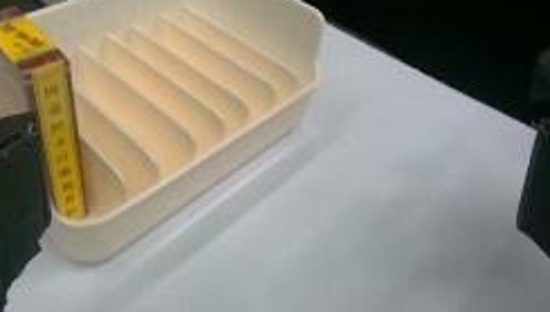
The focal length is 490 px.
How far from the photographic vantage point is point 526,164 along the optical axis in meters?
0.41

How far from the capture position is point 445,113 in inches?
17.63

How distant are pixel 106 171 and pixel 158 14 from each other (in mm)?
168

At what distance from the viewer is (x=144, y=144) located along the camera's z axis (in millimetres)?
301

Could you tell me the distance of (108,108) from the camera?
0.31 m

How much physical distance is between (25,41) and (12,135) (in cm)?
18.1

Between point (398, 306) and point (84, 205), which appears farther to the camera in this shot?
point (398, 306)

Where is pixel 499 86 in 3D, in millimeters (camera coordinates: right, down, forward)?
(546, -172, 1221)

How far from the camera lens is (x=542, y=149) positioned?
86 mm

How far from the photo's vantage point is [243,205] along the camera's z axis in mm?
339

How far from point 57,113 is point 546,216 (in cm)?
21.7

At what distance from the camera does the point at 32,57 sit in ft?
0.72

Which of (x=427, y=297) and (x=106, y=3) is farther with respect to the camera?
(x=106, y=3)

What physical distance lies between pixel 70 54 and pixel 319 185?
0.20 metres

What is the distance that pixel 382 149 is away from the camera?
0.40 meters

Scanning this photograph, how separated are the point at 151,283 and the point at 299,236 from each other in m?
0.10

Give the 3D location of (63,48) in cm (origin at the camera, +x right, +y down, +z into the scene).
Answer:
(-14.8, -7.5, 32.7)

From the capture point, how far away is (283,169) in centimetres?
36.9

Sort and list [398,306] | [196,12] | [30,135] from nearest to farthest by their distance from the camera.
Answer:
[30,135] → [398,306] → [196,12]

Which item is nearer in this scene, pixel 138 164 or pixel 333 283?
pixel 138 164

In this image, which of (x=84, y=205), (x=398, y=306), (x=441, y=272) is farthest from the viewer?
(x=441, y=272)

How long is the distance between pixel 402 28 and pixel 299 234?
1134mm

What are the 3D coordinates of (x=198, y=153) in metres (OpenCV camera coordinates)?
(-0.047, -0.002, 0.296)
